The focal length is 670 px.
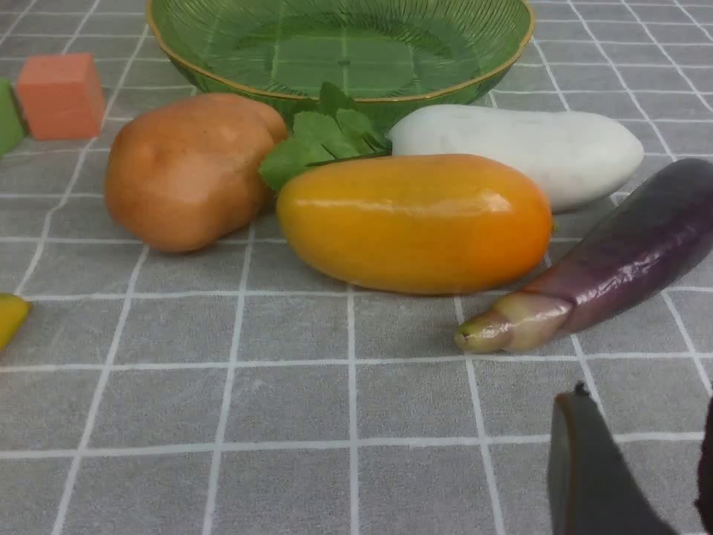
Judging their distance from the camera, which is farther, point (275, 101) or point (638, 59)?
point (638, 59)

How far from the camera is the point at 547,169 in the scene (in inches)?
12.33

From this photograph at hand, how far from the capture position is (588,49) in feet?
1.649

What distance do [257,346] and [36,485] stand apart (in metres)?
0.092

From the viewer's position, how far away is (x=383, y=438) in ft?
0.811

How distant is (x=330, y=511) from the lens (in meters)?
0.226

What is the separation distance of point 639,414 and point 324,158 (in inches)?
6.75

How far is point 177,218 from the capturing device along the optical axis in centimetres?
28.8

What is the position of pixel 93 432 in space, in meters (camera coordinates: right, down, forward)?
(-0.095, 0.060, 0.249)

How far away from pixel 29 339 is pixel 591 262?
0.763 ft

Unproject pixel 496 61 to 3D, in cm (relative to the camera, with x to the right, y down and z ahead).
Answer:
(9.3, -13.7, 44.6)

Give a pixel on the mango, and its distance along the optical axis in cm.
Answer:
(416, 224), 26.7 cm

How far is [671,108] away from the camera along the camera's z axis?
1.434ft

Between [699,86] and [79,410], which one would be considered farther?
[699,86]

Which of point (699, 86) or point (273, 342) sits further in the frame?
point (699, 86)

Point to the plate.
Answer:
(463, 73)

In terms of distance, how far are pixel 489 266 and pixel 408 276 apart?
34mm

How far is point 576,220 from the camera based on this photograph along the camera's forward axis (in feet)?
1.096

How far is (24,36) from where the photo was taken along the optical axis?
506mm
